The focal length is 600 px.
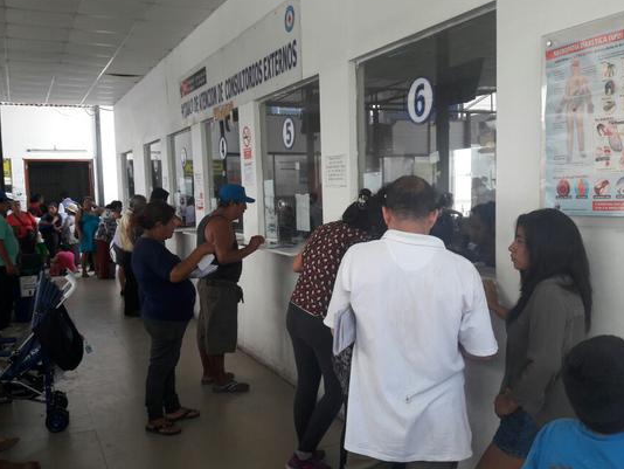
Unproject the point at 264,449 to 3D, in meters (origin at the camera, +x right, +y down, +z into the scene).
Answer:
(-0.26, 1.19, 3.31)

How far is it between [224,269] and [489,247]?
1.99m

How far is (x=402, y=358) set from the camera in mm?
1781

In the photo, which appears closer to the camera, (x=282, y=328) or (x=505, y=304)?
(x=505, y=304)

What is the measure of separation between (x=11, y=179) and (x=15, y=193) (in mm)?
365

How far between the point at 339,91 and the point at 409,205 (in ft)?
6.30

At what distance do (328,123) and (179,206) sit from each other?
422 cm

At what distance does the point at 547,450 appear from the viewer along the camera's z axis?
128 cm

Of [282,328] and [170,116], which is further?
[170,116]

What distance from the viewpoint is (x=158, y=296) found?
337 centimetres

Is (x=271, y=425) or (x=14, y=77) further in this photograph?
(x=14, y=77)

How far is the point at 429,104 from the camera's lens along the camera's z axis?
304cm

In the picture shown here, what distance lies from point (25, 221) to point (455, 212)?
22.7 ft

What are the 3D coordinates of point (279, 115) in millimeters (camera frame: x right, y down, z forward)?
(-250, -930, 4694)

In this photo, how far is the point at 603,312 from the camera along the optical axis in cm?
199

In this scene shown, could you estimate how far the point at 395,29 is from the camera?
297 centimetres

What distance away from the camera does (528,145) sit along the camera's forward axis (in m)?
2.24

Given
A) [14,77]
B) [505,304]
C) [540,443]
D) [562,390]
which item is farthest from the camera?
[14,77]

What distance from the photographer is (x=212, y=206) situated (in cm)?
628

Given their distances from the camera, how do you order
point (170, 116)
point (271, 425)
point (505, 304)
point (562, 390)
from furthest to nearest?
point (170, 116) > point (271, 425) > point (505, 304) > point (562, 390)

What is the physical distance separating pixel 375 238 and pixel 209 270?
4.31 ft

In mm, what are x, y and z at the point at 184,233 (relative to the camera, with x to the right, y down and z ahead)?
(-1484, -13, 6993)

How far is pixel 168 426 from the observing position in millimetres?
3567
